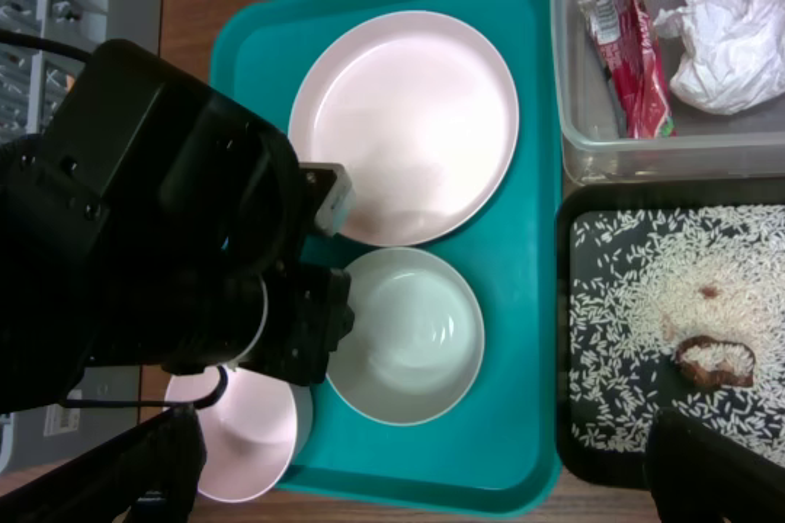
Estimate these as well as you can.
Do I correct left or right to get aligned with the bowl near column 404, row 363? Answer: Left.
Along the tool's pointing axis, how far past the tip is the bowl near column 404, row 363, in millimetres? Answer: About 225 millimetres.
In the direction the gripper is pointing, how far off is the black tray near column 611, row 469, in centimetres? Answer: About 15.8 centimetres.
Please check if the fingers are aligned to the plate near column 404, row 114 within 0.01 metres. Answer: No.
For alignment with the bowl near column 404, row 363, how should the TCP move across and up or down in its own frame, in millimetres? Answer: 14 millimetres left, then 152 millimetres down.
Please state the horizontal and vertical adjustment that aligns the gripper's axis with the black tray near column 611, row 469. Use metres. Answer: 0.126 metres right, then 0.188 metres down.
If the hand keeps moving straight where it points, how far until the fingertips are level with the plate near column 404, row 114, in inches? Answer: About 12.7 inches.
